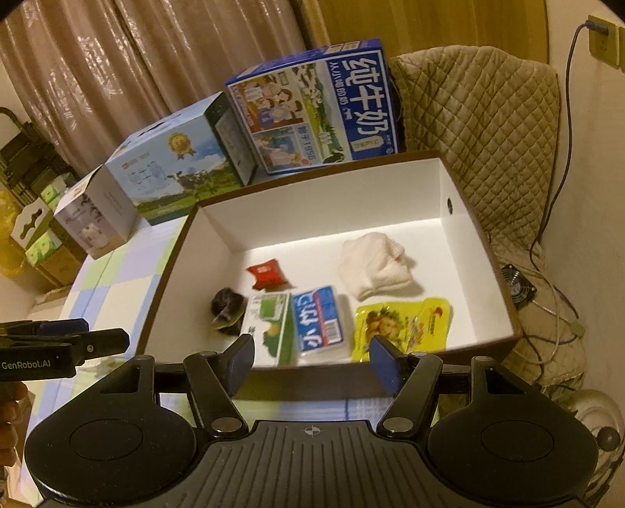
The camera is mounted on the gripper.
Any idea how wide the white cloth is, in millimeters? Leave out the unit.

86

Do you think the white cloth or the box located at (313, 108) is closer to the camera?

white cloth

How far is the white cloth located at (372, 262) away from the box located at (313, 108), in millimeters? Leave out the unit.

306

